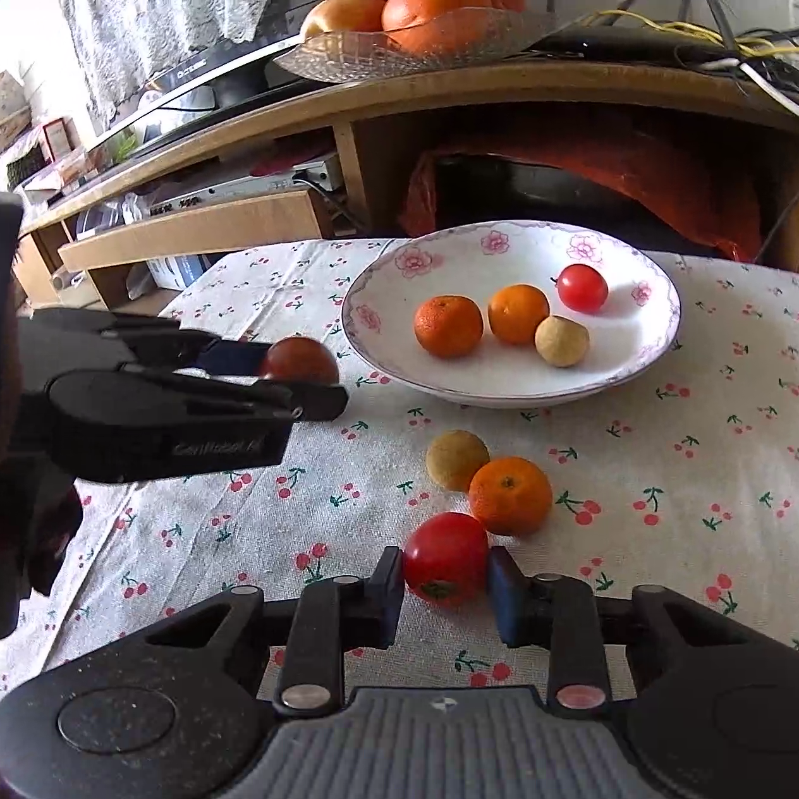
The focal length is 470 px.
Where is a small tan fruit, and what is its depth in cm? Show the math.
Position in the image: (457, 454)
Edge pixels: (437, 483), (473, 433)
Span in pixels = sqrt((473 - 437)^2 + (483 - 433)^2) = 62 px
Actual span: about 2.5 cm
Depth = focal length * actual span / span in pixels = 470 * 2.5 / 62 = 19.0 cm
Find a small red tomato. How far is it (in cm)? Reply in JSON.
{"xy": [583, 289], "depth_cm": 24.5}
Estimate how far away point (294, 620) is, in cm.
7.7
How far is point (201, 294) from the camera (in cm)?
35.1
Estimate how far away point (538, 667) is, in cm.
14.3
